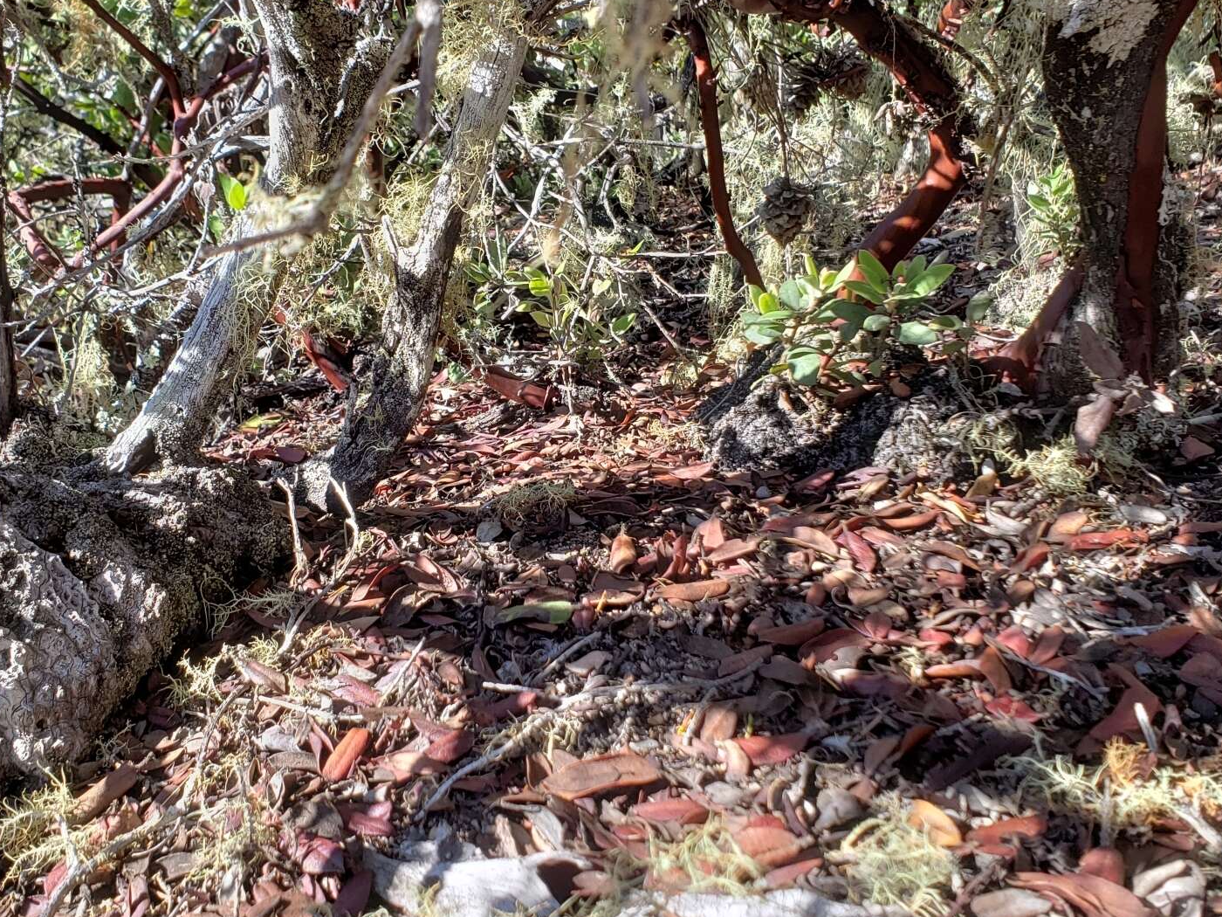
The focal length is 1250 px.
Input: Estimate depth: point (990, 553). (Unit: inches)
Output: 33.1 inches
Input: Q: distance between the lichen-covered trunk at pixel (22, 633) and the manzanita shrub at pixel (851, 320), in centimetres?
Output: 60.1 centimetres
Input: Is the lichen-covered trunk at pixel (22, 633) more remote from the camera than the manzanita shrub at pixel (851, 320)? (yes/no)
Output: no
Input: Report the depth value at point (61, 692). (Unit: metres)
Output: 0.768 metres
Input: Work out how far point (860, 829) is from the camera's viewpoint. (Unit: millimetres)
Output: 655 millimetres
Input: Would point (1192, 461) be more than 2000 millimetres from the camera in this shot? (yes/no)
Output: no
